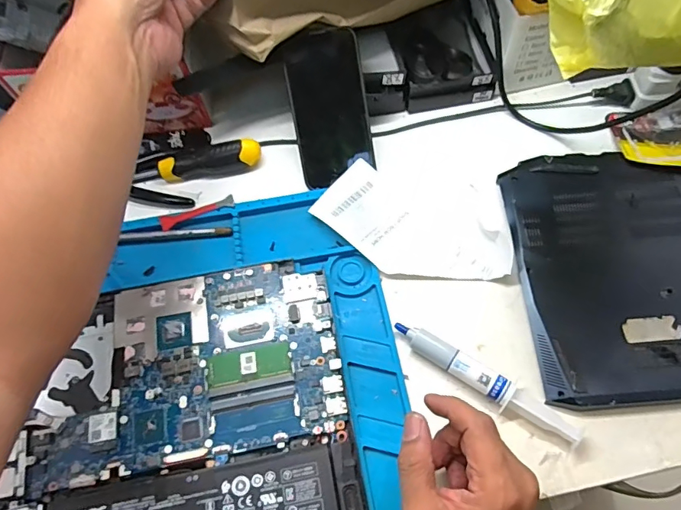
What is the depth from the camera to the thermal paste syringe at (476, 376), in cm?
38.9
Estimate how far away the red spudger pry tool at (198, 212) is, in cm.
46.4
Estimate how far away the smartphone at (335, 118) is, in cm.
46.0
